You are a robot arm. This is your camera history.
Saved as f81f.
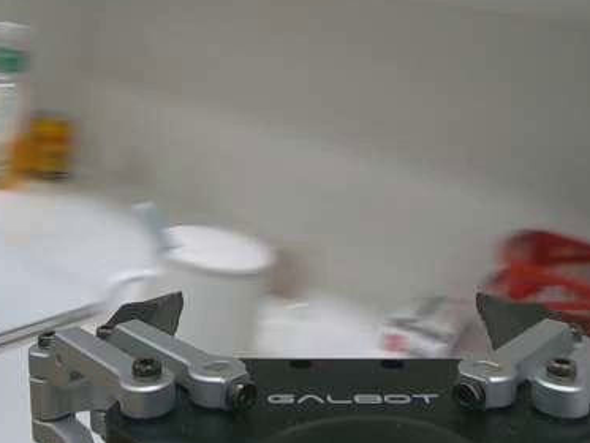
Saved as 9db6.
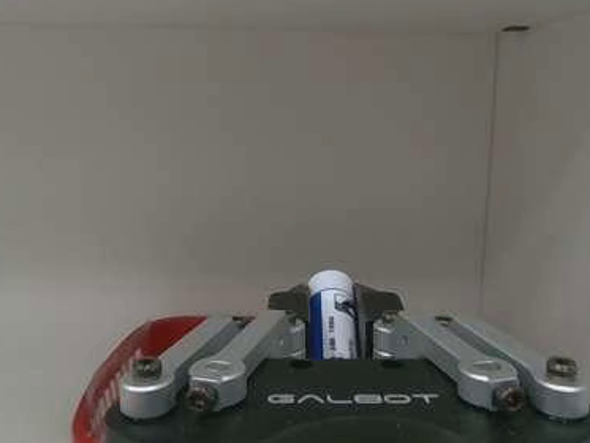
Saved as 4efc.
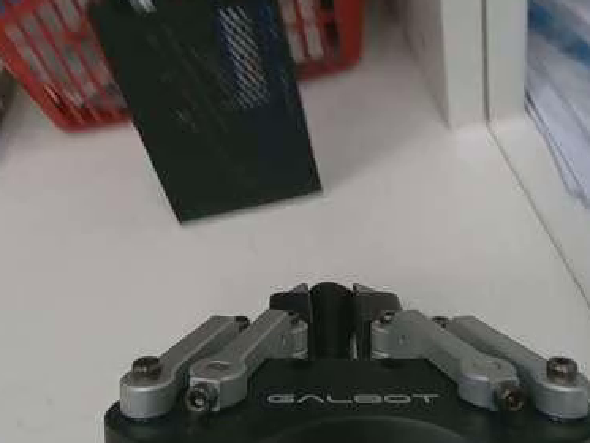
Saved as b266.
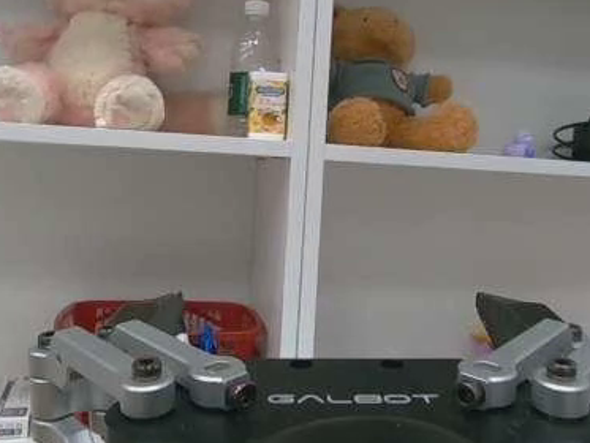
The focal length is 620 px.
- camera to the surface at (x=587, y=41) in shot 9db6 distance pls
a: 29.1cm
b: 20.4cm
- a: 29.1cm
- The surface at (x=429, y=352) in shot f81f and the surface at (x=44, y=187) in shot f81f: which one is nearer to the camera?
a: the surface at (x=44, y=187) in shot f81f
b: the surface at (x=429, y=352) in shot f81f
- b: the surface at (x=429, y=352) in shot f81f
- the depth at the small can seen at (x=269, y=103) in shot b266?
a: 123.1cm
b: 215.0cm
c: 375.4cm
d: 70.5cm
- d: 70.5cm
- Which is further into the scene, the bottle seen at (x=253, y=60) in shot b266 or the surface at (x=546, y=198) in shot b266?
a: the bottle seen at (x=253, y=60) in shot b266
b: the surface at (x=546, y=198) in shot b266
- b: the surface at (x=546, y=198) in shot b266
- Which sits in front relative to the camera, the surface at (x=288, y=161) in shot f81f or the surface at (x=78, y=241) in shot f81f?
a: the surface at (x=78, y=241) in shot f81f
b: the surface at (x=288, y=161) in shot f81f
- a: the surface at (x=78, y=241) in shot f81f
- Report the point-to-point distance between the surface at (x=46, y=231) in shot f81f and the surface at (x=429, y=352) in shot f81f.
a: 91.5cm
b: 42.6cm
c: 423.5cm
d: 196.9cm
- b: 42.6cm
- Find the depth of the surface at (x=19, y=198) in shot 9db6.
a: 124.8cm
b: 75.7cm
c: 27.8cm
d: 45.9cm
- d: 45.9cm
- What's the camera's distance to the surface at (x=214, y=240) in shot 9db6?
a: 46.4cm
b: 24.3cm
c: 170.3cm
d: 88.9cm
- a: 46.4cm
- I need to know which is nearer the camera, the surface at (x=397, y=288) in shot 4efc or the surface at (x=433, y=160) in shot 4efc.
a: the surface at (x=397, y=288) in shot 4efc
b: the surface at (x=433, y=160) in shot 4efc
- a: the surface at (x=397, y=288) in shot 4efc
